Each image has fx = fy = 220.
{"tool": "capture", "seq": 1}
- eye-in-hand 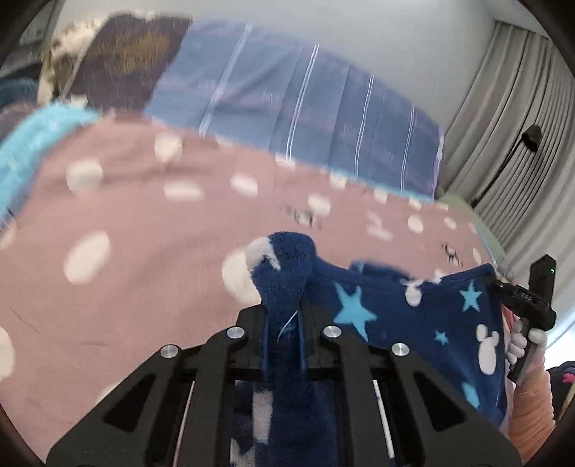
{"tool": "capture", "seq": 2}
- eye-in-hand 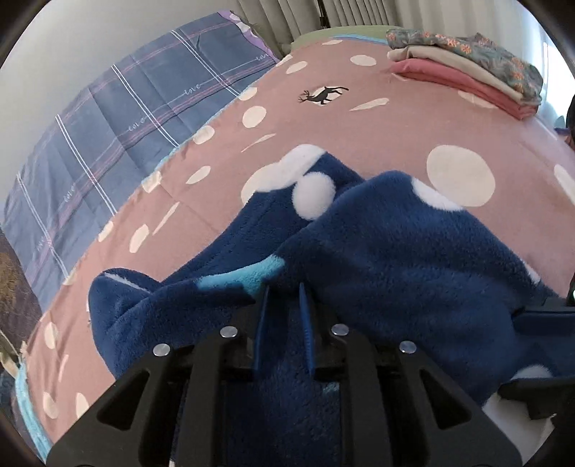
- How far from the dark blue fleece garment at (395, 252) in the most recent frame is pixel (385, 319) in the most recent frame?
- about 3.2 cm
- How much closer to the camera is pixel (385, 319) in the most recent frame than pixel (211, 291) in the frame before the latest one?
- 11.8 cm
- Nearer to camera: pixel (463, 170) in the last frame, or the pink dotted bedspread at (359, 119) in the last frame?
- pixel (463, 170) in the last frame
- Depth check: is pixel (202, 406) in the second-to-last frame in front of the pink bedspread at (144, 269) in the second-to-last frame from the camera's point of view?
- yes
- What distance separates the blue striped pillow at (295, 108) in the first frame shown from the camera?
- about 75.6 cm
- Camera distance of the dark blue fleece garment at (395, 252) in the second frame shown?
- about 9.6 cm
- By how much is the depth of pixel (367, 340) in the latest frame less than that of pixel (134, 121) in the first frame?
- 31.0 cm
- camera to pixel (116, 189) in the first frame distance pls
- about 28.0 cm
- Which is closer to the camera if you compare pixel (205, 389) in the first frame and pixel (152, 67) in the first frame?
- pixel (205, 389) in the first frame
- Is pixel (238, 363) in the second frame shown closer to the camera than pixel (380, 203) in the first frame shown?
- yes
